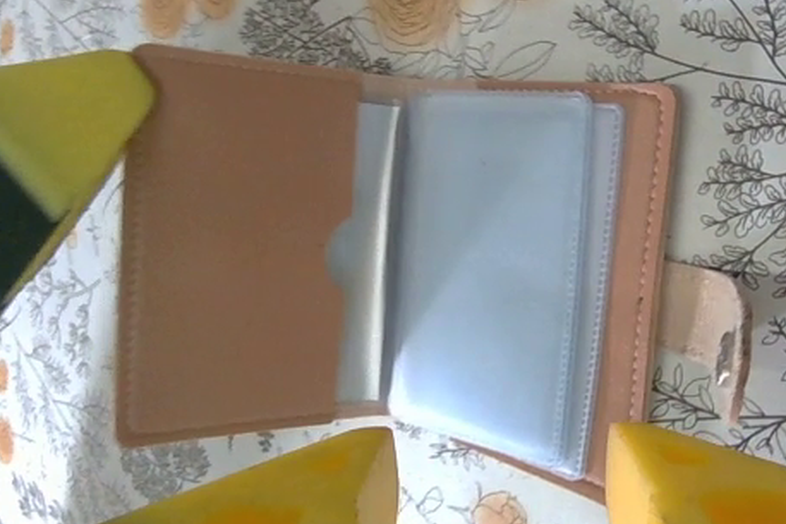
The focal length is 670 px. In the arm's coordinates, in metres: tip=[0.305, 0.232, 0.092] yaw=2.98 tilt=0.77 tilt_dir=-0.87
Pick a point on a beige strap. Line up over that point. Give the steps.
Beige strap: pixel (704, 327)
Going straight down, the gripper lands at: (699, 360)
Gap right in the image: about 0.002 m
Gap up in the image: about 0.008 m
Image right, in the arm's axes = (cos(yaw), sin(yaw)) = (cos(2.98), sin(2.98)) = (-0.987, 0.161)
Image up, in the arm's axes = (-sin(yaw), cos(yaw)) = (-0.161, -0.987)
Move = gap right * image right + gap up * image up = 0.002 * (-0.987, 0.161) + 0.008 * (-0.161, -0.987) = (-0.003, -0.008) m
Goal = tip + move = (0.305, 0.232) + (-0.003, -0.008) = (0.302, 0.224) m
Length of the move = sqrt((-0.003)^2 + (-0.008)^2) = 0.009 m
Lined up to begin with (within 0.02 m)? 0.009 < 0.02, so yes
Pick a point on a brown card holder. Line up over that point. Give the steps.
Brown card holder: pixel (242, 152)
Going straight down, the gripper lands at: (699, 360)
Gap right in the image: about -0.102 m
Gap up in the image: about 0.052 m
Image right, in the arm's axes = (cos(yaw), sin(yaw)) = (cos(2.98), sin(2.98)) = (-0.987, 0.161)
Image up, in the arm's axes = (-sin(yaw), cos(yaw)) = (-0.161, -0.987)
Move = gap right * image right + gap up * image up = -0.102 * (-0.987, 0.161) + 0.052 * (-0.161, -0.987) = (0.092, -0.068) m
Goal = tip + move = (0.305, 0.232) + (0.092, -0.068) = (0.397, 0.164) m
Length of the move = sqrt(0.092^2 + (-0.068)^2) = 0.114 m
Lined up to begin with (within 0.02 m)? 0.114 >= 0.02, so no
